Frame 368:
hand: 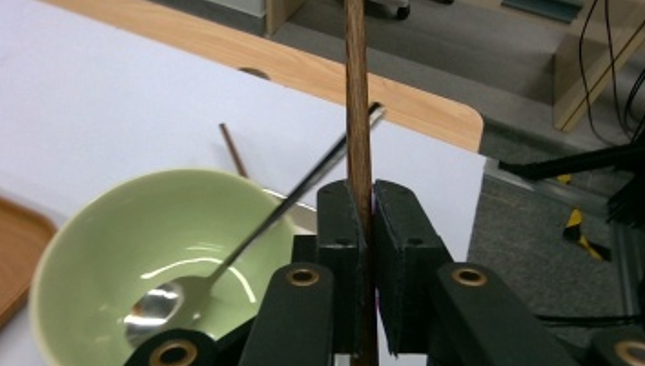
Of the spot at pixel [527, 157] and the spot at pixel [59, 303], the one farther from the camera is the spot at pixel [527, 157].
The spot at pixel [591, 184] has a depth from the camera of 1.22 m.
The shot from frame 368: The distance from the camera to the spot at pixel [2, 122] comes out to 0.32 m.
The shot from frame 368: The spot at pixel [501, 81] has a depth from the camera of 1.53 m.
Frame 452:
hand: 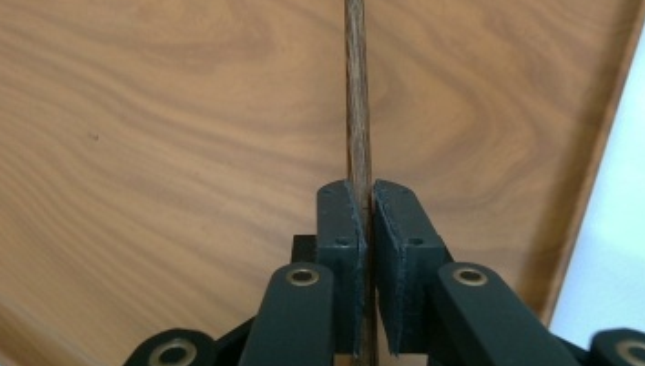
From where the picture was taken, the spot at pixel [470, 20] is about 0.16 m away.
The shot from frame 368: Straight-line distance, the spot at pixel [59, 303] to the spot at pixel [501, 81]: 1.64 m.
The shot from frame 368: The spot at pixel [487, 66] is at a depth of 1.59 m.
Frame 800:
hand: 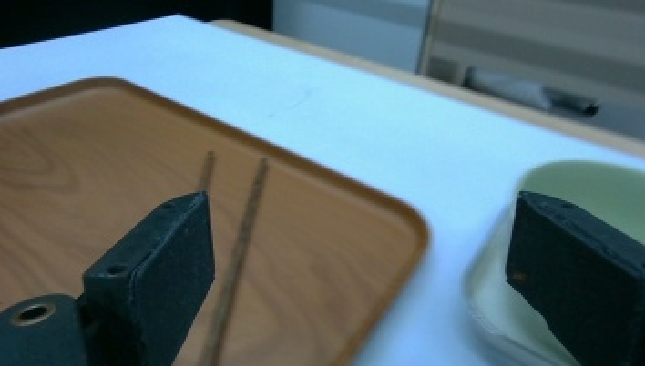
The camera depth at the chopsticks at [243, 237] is 0.25 m.
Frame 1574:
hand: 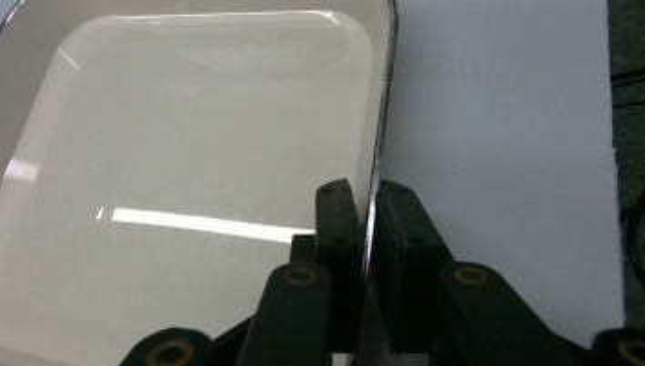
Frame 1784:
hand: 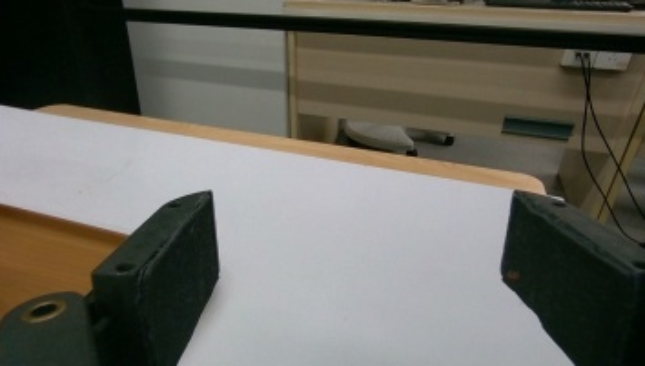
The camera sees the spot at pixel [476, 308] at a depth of 0.25 m.
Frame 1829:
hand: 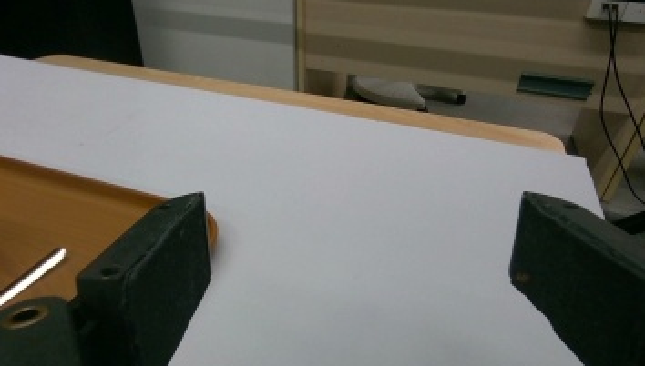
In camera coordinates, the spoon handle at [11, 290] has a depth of 0.21 m.
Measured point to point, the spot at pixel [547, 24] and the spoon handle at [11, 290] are 1.36 m apart.
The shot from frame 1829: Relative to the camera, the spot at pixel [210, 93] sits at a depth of 0.48 m.
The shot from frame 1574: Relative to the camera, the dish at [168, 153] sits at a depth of 0.14 m.
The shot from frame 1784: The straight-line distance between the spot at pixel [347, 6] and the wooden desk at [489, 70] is 0.51 m.
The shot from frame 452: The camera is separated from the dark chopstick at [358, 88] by 0.12 m.
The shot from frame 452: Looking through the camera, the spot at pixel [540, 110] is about 0.14 m away.
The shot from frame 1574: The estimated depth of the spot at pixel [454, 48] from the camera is 0.13 m.
